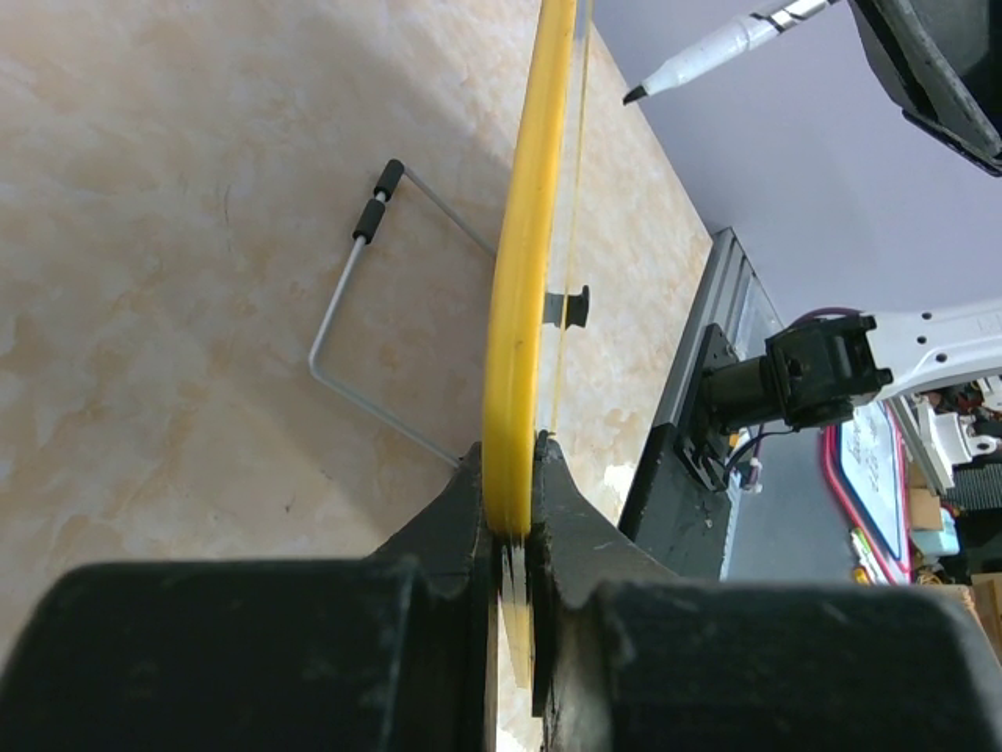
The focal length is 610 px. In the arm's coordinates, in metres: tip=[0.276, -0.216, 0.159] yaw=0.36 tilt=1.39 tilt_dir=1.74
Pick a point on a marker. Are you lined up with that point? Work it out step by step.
Marker: pixel (753, 30)
Going straight down, the gripper lands at: (259, 532)
Gap right in the picture ~ 0.021 m
Gap up in the picture ~ 0.106 m
Picture right, in the arm's axes = (cos(yaw), sin(yaw)) = (cos(0.36), sin(0.36)) = (0.936, 0.352)
Picture up, in the arm's axes = (-sin(yaw), cos(yaw)) = (-0.352, 0.936)
Move = gap right * picture right + gap up * picture up = 0.021 * (0.936, 0.352) + 0.106 * (-0.352, 0.936) = (-0.018, 0.107) m
New position = tip + move = (0.276, -0.216) + (-0.018, 0.107) = (0.258, -0.109) m
Distance to move = sqrt((-0.018)**2 + 0.107**2) = 0.109 m
Lined up (within 0.02 m)? 0.109 >= 0.02, so no
